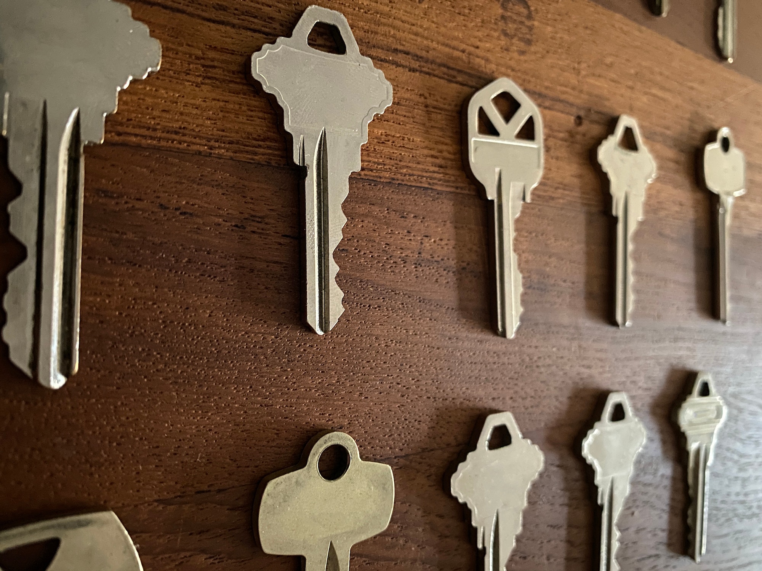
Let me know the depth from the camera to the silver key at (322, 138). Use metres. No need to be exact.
The depth is 0.15 metres.
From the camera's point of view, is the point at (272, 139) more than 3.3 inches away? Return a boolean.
true
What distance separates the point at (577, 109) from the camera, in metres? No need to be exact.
Around 0.18 metres.
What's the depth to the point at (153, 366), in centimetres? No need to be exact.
Looks like 13 centimetres.
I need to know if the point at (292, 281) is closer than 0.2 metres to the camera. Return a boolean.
true
